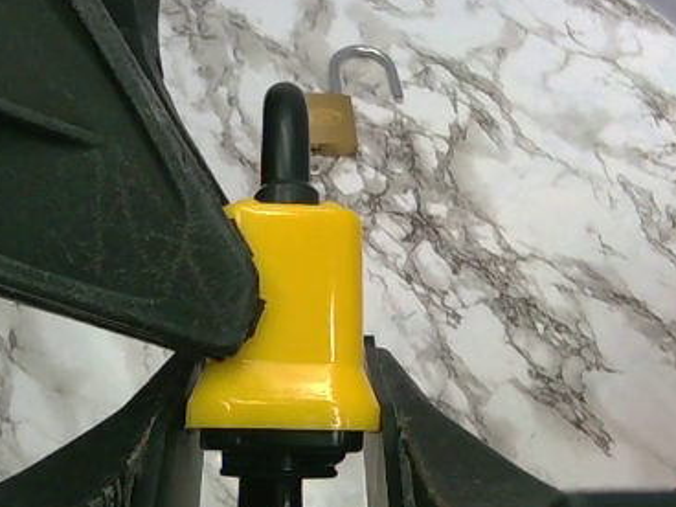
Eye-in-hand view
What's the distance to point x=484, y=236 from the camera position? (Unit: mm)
521 mm from the camera.
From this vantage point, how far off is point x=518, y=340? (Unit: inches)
Its depth is about 18.9 in.
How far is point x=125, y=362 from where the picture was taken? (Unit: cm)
45.4 cm, roughly.
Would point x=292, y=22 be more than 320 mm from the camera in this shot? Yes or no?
yes
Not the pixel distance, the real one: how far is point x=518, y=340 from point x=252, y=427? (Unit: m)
Estimated: 0.406 m.
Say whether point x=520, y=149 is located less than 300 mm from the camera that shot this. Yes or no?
no
